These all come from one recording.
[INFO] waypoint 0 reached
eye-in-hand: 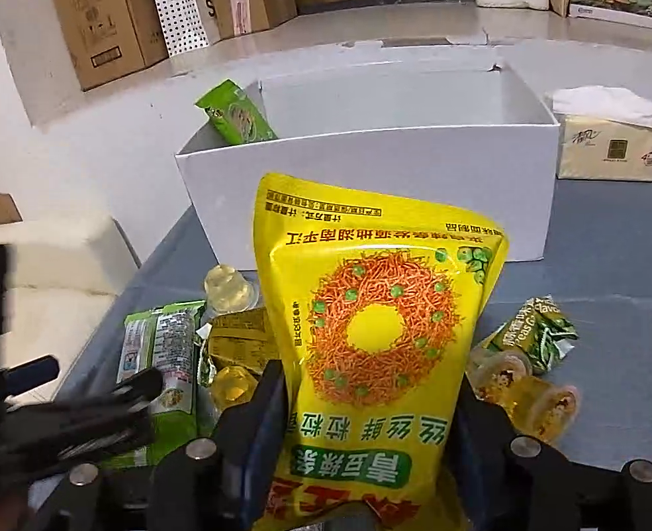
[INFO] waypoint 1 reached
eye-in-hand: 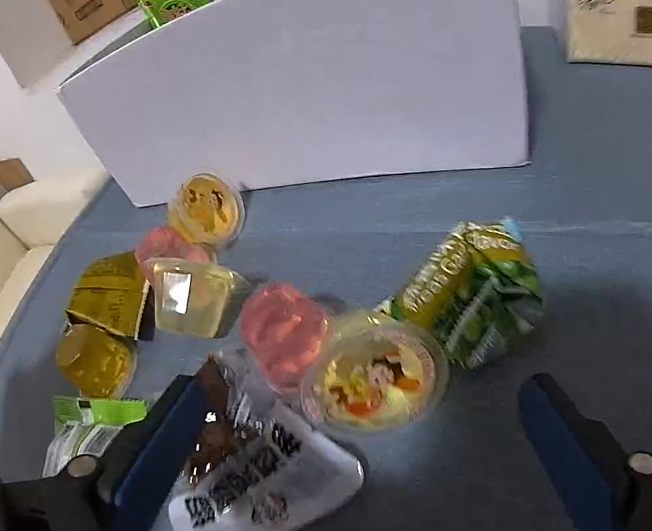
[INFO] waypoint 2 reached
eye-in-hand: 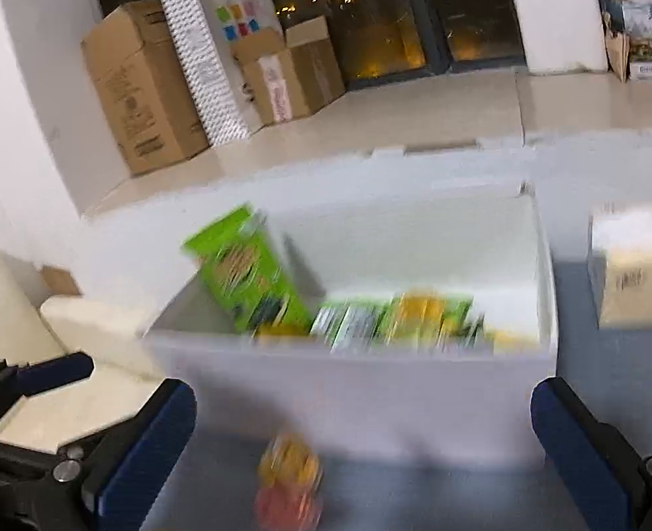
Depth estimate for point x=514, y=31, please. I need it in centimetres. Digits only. 74.2
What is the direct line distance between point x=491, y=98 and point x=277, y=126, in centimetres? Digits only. 45.1
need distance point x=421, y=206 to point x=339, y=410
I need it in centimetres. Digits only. 20.5
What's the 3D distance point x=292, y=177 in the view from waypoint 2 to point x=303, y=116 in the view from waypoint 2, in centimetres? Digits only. 35.3
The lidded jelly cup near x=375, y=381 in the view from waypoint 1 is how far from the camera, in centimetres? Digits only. 12.0
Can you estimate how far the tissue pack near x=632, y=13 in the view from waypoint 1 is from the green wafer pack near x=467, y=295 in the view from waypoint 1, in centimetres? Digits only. 26.5
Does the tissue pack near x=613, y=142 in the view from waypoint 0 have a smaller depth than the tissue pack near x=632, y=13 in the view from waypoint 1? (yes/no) No.
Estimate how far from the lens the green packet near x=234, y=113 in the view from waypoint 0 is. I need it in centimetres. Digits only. 36.4
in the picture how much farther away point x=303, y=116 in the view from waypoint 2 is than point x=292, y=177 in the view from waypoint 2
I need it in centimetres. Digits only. 29.3
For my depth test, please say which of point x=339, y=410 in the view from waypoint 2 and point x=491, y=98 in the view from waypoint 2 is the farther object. point x=491, y=98 in the view from waypoint 2
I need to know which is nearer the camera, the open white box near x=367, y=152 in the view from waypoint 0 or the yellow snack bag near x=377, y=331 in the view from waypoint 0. yellow snack bag
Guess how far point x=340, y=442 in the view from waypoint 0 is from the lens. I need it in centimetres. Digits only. 9.4
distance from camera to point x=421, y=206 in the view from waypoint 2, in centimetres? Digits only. 36.6
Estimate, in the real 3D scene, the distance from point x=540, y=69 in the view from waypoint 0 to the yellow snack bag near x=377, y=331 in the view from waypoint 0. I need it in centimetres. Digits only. 51.8
